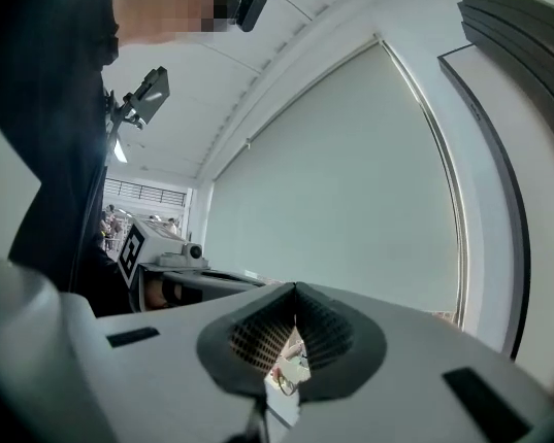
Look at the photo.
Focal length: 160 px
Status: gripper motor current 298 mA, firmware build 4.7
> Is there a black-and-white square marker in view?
Yes, there is one on the white device at the left.
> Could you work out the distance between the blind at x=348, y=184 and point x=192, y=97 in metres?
2.12 meters
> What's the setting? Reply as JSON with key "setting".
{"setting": "indoor room with white walls and ceiling"}
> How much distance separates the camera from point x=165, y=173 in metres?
3.45 meters
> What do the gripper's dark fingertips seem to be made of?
They seem to be made of dark plastic or rubber.
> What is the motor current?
298 mA
